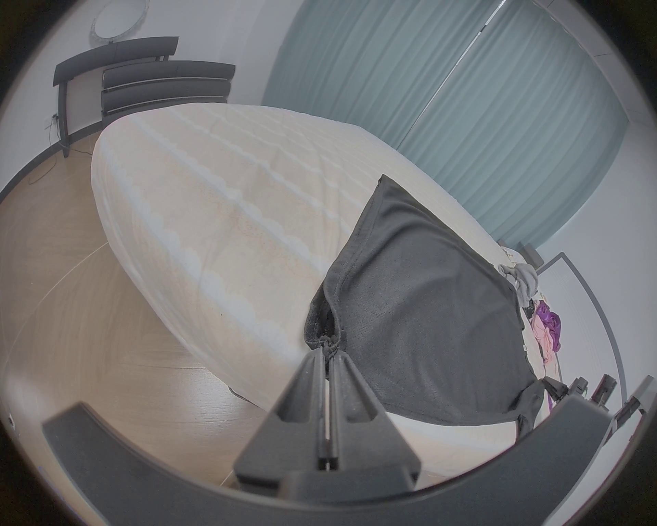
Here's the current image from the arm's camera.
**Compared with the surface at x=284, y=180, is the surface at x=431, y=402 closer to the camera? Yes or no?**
yes

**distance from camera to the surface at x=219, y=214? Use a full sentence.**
Judging by eye, the surface at x=219, y=214 is 144 millimetres from the camera.

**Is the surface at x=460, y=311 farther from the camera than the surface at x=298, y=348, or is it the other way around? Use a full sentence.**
Of the surface at x=460, y=311 and the surface at x=298, y=348, the one farther from the camera is the surface at x=460, y=311.

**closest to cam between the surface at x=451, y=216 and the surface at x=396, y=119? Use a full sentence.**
When the surface at x=451, y=216 and the surface at x=396, y=119 are compared by distance to the camera, the closer is the surface at x=451, y=216.

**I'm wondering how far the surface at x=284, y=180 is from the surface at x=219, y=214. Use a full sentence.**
Taking depth into account, the surface at x=219, y=214 and the surface at x=284, y=180 are 105 millimetres apart.

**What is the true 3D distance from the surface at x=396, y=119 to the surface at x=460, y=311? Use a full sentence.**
A straight line from the surface at x=396, y=119 to the surface at x=460, y=311 would be 1675 millimetres long.

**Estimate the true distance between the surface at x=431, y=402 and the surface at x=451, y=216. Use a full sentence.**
From the surface at x=431, y=402 to the surface at x=451, y=216 it is 674 millimetres.

